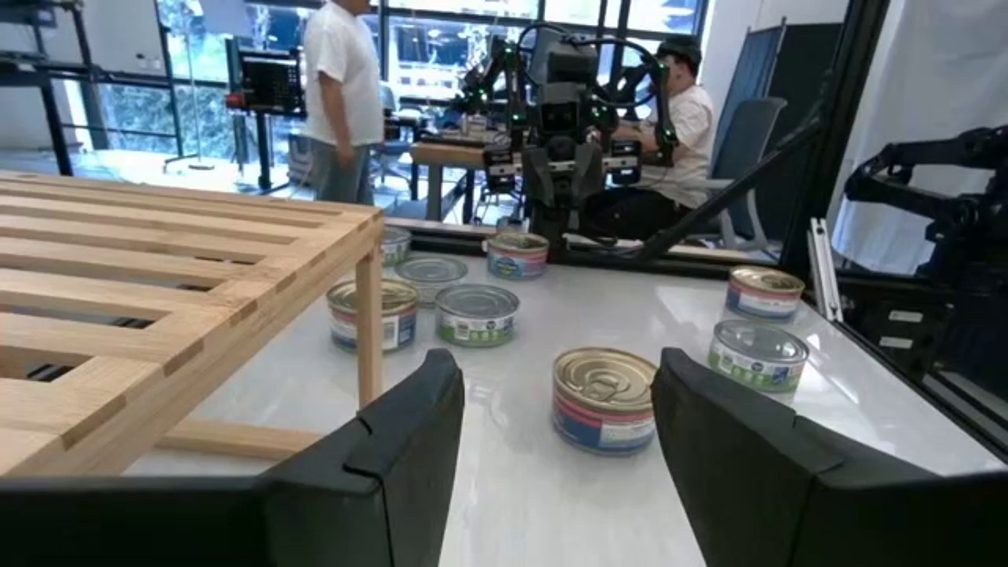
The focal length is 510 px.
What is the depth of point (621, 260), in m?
0.634
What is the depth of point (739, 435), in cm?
7.2
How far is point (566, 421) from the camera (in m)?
0.340
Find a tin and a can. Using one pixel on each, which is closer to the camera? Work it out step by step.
Tin: pixel (478, 307), depth ≈ 46.5 cm
Can: pixel (604, 415), depth ≈ 32.5 cm
Comparison: 32.5 < 46.5
Closer: can
